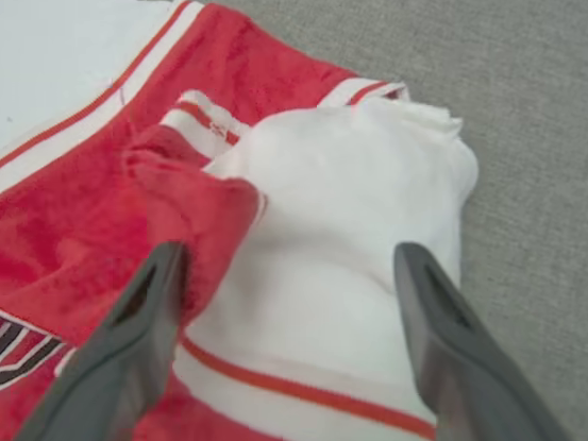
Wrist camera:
Looking at this photo, what's the depth of the spot at pixel (459, 360)?
A) 11.5 cm
B) 7.8 cm
B) 7.8 cm
How far is the spot at pixel (403, 222) from where the picture was taken?
A) 88.7 cm
B) 14.2 cm
C) 48.1 cm
D) 26.1 cm
B) 14.2 cm
Is the spot at pixel (535, 230) further back in the scene than the spot at pixel (297, 171)?
A) No
B) Yes
B) Yes
Distance from camera to the spot at pixel (73, 237): does it exceed 30 cm?
A) No
B) Yes
A) No
Check which of the spot at pixel (525, 208) and the spot at pixel (122, 352) is farther from the camera.
A) the spot at pixel (525, 208)
B) the spot at pixel (122, 352)
A) the spot at pixel (525, 208)
I need the actual distance from the spot at pixel (525, 208) to the spot at pixel (297, 171), not the on-screen one.
A) 8.8 cm
B) 17.4 cm
A) 8.8 cm
